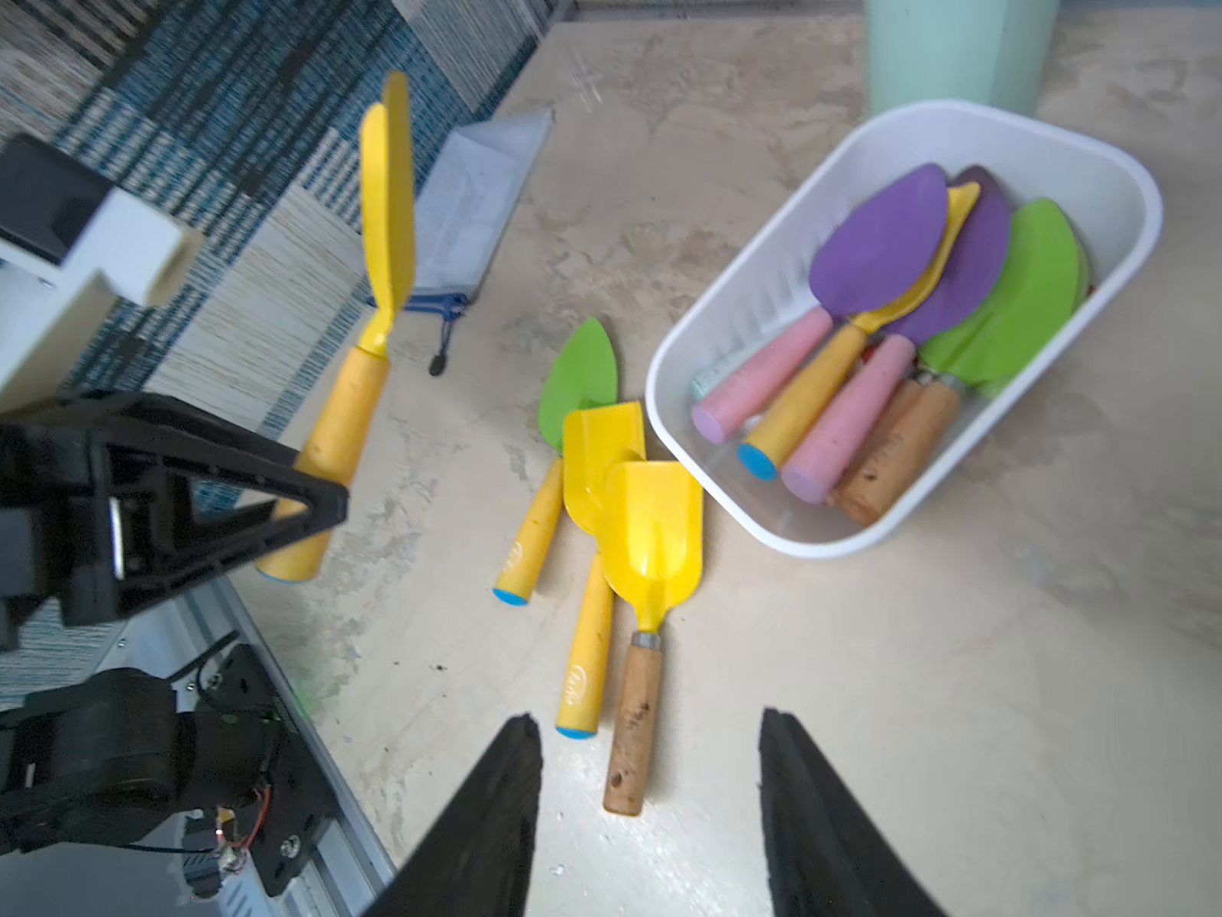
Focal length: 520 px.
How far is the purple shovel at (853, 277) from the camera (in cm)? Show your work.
Real size ≈ 20.5 cm
Edges: (699, 431), (946, 185)
Size in the image = √((946 - 699)² + (431 - 185)²) = 349 px
Distance from the camera = focal length × real size / size in the image = 520 × 20.5 / 349 = 30.5 cm
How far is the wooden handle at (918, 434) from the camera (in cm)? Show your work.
Real size ≈ 8.4 cm
Edges: (850, 515), (956, 390)
Size in the image = √((956 - 850)² + (515 - 390)²) = 164 px
Distance from the camera = focal length × real size / size in the image = 520 × 8.4 / 164 = 26.6 cm
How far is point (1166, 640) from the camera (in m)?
0.23
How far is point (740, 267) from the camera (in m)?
0.32
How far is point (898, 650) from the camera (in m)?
0.27
